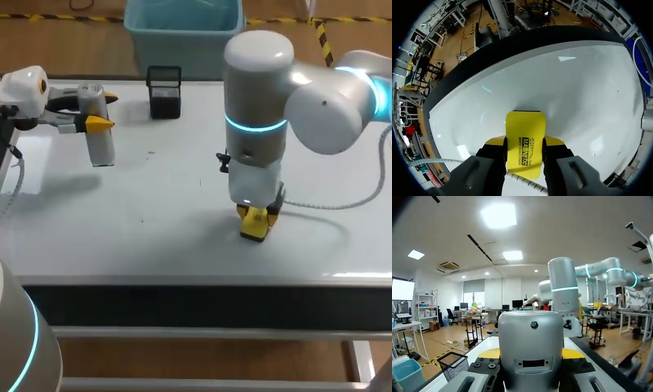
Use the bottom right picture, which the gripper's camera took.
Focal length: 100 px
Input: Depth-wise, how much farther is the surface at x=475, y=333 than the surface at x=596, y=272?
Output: 2.30 m
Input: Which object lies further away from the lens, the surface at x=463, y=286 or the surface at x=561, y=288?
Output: the surface at x=463, y=286
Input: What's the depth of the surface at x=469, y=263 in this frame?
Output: 3.60 m
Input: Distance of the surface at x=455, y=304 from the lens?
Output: 4.84 m
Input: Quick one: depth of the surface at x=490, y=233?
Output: 2.06 m
